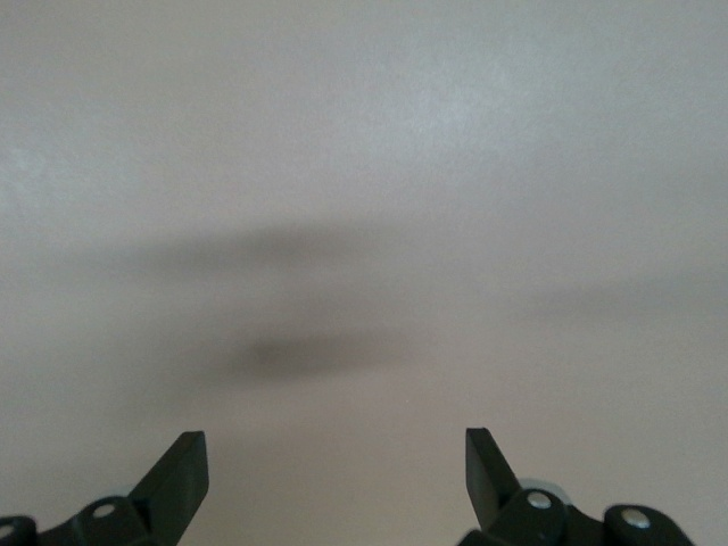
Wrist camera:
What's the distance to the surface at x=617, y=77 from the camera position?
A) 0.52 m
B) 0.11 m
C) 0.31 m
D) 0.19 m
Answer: C) 0.31 m
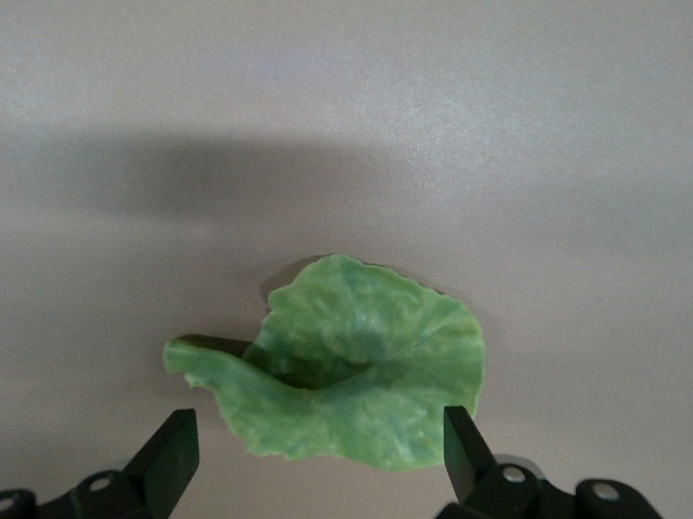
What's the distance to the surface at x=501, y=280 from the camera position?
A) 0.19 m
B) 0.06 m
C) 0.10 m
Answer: A) 0.19 m
